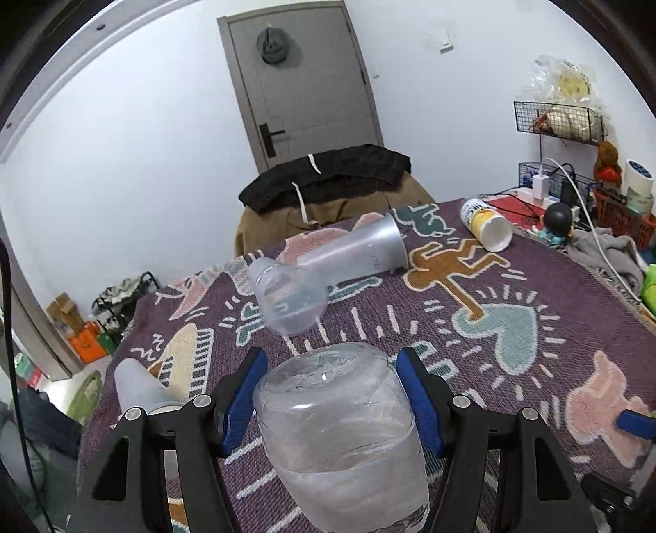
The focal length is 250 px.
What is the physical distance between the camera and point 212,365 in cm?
29.0

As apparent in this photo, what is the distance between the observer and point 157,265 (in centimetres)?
153.6

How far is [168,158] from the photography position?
4.019 feet

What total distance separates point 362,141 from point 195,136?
1.115 m

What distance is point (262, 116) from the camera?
4.217 feet

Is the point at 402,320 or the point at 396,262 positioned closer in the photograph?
the point at 402,320

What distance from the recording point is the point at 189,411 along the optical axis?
0.064 metres

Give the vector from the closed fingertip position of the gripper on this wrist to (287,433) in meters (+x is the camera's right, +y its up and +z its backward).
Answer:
(-0.015, -0.019, 0.052)

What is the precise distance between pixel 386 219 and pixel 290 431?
0.306 metres

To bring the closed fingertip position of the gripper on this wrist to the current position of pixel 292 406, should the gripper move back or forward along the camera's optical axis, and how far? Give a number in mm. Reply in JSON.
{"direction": "back", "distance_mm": 46}

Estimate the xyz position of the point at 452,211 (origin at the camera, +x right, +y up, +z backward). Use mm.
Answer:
(260, 156, -476)

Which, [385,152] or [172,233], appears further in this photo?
[172,233]

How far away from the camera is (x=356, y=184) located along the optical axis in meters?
0.630

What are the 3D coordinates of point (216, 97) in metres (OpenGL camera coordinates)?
(-0.706, 1.166, -1.131)

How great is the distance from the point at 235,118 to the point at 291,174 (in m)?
1.057

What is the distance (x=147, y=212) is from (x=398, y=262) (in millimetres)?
1729

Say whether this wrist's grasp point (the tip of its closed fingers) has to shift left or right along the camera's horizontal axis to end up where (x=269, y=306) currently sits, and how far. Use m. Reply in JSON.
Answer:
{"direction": "left", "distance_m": 0.067}

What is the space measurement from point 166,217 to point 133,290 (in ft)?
1.840

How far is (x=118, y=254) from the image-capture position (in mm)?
1380

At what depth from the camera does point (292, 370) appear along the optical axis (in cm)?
9.9

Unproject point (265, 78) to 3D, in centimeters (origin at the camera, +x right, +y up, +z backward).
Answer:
(-40.7, 128.8, -115.2)

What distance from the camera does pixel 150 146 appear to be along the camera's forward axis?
3.735ft

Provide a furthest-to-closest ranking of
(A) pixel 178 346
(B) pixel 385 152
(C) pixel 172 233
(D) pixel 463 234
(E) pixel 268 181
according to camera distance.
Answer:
(C) pixel 172 233 → (E) pixel 268 181 → (B) pixel 385 152 → (D) pixel 463 234 → (A) pixel 178 346

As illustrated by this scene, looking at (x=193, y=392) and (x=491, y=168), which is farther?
(x=491, y=168)

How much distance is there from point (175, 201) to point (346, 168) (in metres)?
1.327

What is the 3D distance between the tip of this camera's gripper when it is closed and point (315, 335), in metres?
0.173

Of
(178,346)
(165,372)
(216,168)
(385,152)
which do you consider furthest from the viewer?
(216,168)
